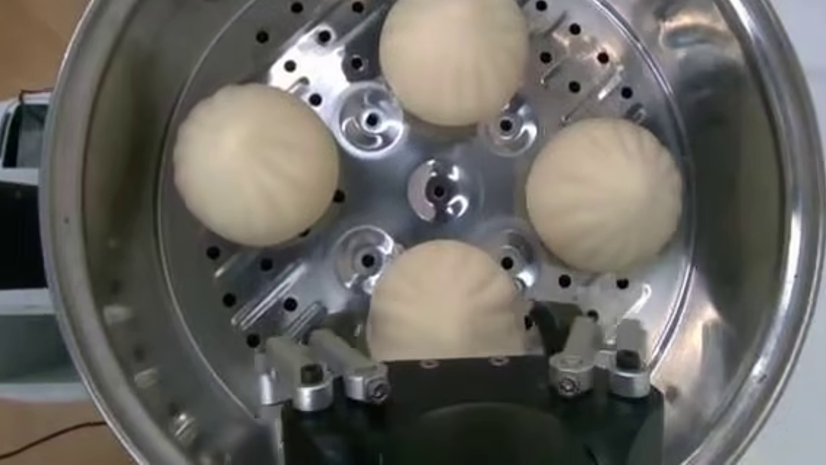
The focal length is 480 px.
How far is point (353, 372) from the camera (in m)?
0.149
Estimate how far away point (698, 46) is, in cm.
22.2
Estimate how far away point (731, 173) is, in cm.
21.8
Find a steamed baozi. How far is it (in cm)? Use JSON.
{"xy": [455, 32], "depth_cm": 21.0}
